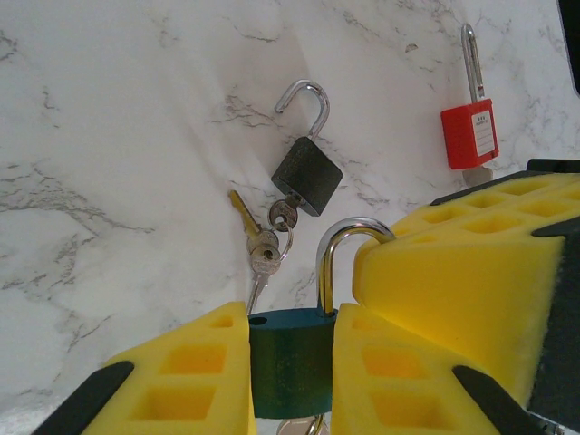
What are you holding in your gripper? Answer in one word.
Padlock
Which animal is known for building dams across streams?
Beavers are known for building dams across streams.
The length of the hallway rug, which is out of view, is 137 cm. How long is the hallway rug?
137 cm
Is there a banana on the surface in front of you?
No, there is no banana in view.
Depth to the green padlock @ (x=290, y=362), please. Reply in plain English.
About 8 cm from the camera.
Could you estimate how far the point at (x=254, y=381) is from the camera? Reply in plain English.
Roughly 8 cm.
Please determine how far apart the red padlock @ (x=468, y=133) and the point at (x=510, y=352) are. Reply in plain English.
Straight line: 22 cm.
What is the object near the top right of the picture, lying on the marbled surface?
A red padlock
